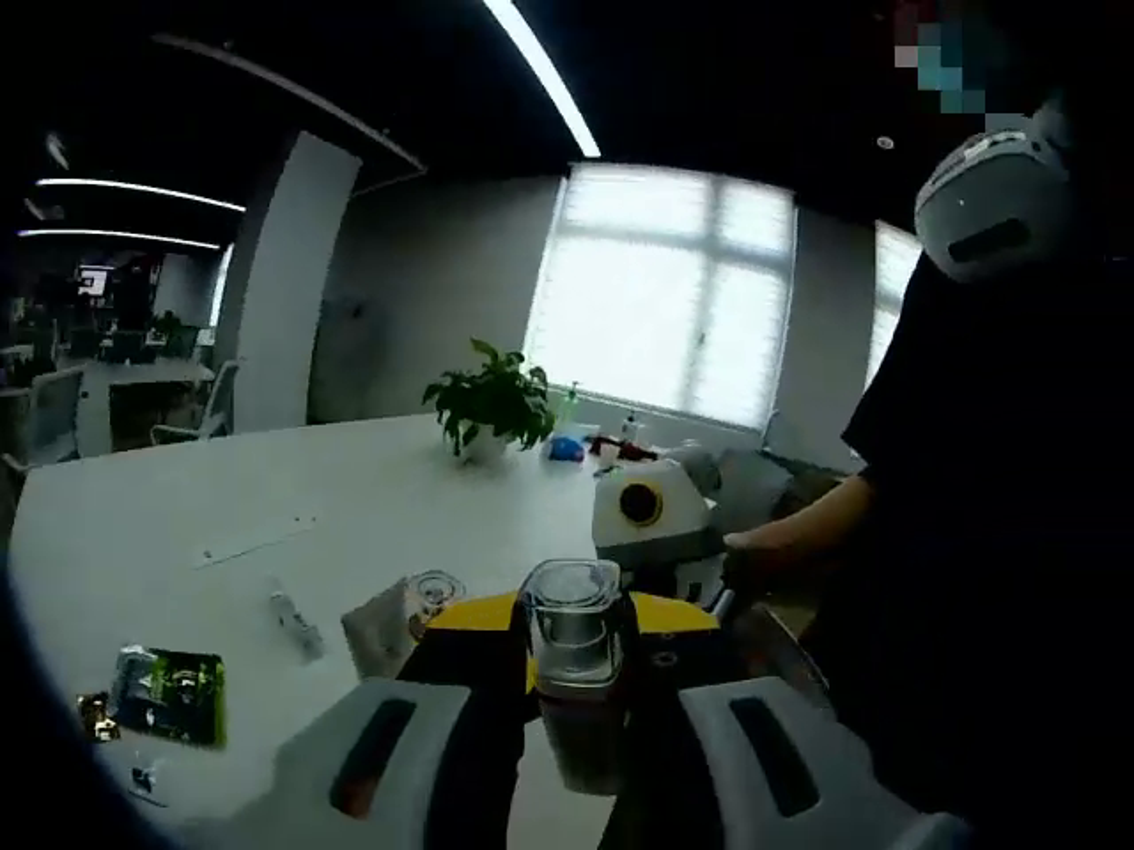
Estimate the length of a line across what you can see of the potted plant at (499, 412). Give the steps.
Actual size ~ 32.5 cm
Edges: (456, 372), (533, 445)
Size in the image = sqrt((533 - 456)**2 + (445 - 372)**2) = 106 px
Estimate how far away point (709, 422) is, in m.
2.349
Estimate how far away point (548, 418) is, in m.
1.212
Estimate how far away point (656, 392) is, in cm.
246.5
